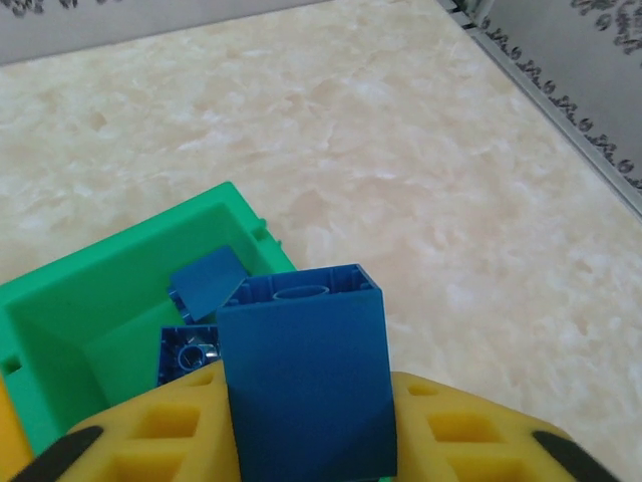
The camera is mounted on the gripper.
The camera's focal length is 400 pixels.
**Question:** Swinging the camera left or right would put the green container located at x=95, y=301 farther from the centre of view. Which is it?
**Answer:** right

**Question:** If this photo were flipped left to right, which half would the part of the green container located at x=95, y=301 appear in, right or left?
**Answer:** right

